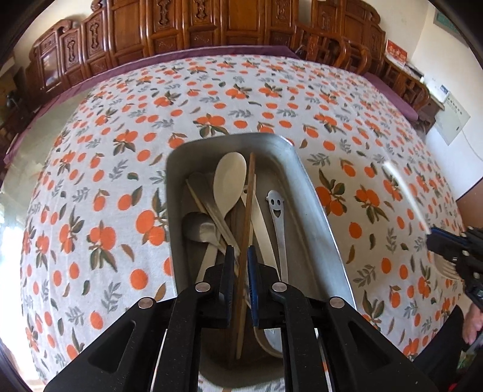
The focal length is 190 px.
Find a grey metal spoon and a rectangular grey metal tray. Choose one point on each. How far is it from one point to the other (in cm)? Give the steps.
Grey metal spoon: pixel (198, 226), depth: about 17.3 cm
Rectangular grey metal tray: pixel (316, 267), depth: about 16.6 cm
Gap across the image: about 12.2 cm
Depth gap = 17.3 - 16.6 = 0.7 cm
Straight-line distance = sqrt(gap across the image^2 + depth gap^2) = sqrt(12.2^2 + 0.7^2) = 12.2 cm
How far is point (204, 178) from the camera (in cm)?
20.8
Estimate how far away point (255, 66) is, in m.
0.386
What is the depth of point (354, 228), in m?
0.194
